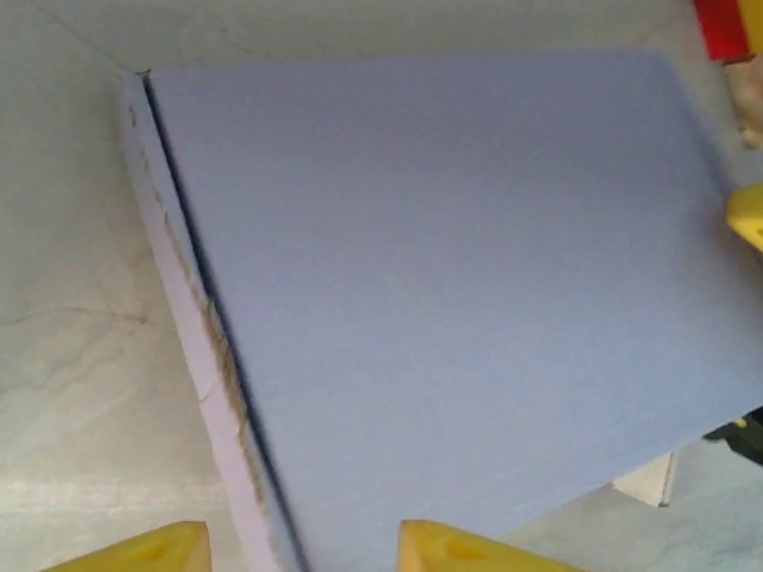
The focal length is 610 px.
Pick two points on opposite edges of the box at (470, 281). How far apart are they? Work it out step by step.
Real span ≈ 13.2 cm
Endpoints: (403, 59), (542, 513)
Apparent span = √((542 - 403)² + (513 - 59)²) = 475 px
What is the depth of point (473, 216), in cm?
16.5
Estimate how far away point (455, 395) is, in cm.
14.4
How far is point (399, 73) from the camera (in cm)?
17.6
